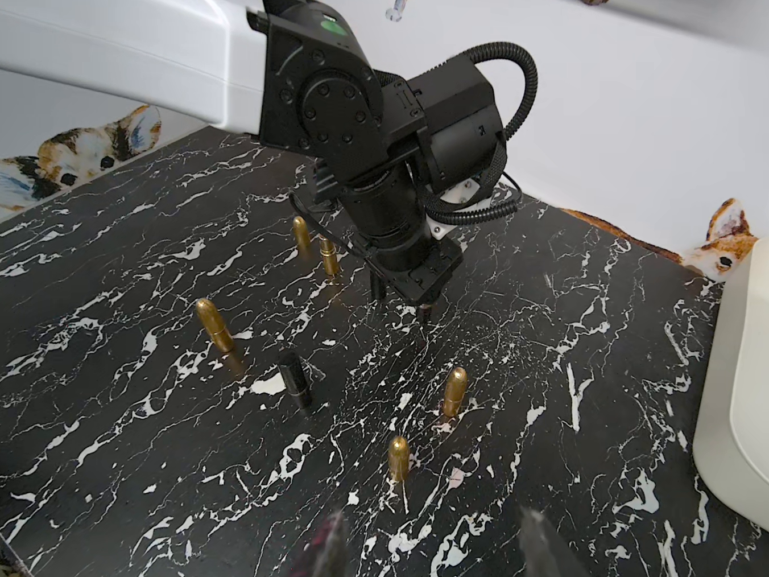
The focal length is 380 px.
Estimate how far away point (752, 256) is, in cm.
48.0
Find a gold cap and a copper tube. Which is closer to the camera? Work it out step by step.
Gold cap: at (209, 316), depth ≈ 38.7 cm
Copper tube: at (399, 446), depth ≈ 31.2 cm
Comparison: 31.2 < 38.7
Answer: copper tube
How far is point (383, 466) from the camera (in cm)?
36.8
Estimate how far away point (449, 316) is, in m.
0.481
